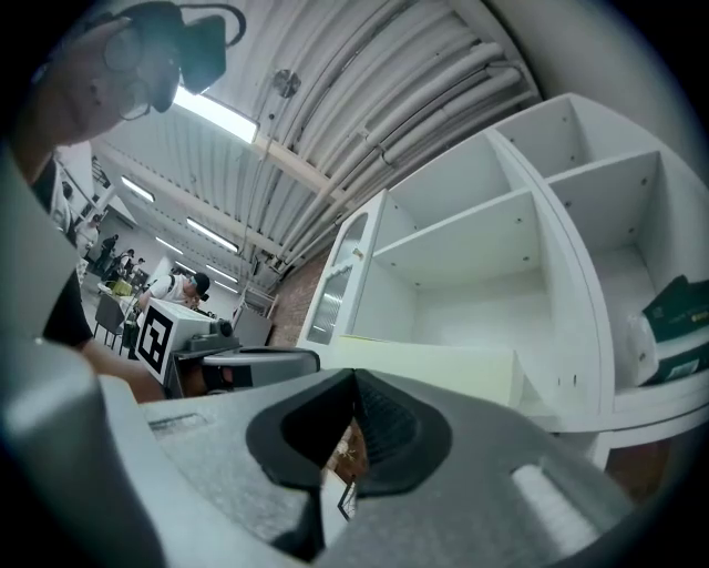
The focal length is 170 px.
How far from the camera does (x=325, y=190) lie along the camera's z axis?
144.1cm

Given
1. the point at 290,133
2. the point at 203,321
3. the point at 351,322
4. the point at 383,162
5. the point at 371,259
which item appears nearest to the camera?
the point at 203,321

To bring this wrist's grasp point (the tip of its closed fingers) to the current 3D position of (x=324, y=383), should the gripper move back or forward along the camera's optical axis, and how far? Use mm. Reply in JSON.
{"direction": "back", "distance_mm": 23}

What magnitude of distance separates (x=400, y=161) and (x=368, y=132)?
1.047 ft

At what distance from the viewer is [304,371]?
14.5cm

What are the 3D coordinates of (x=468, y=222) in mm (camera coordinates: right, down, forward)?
(226, -126, 288)

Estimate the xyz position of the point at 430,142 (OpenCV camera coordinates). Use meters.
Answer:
(0.505, -0.963, 0.874)

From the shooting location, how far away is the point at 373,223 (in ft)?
1.78

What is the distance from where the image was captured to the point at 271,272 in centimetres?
385.2

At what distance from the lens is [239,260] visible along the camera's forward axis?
3973 mm

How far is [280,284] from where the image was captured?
12.399ft

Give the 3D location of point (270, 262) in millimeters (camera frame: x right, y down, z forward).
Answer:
(-1825, -487, 3362)

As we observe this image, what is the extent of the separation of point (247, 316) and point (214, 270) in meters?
3.10

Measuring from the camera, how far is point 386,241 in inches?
21.51

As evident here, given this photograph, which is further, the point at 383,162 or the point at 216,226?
the point at 216,226

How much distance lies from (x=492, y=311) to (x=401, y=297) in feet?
0.89

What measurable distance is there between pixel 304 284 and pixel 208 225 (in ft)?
10.61

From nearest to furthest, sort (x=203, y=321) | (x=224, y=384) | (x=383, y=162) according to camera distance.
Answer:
(x=224, y=384), (x=203, y=321), (x=383, y=162)

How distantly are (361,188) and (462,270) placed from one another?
123.5cm

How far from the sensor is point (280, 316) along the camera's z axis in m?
2.50

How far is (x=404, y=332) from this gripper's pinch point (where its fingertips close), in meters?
0.45

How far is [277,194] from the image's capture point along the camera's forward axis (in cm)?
215.0

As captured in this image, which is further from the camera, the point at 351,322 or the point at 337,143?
the point at 337,143

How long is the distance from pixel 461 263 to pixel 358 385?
425 mm

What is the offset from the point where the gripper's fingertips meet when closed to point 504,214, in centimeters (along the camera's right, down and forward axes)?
(28.7, -18.5, 13.3)

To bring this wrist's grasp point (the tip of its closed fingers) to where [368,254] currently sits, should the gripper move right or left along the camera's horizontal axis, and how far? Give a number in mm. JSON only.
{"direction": "right", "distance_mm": 44}
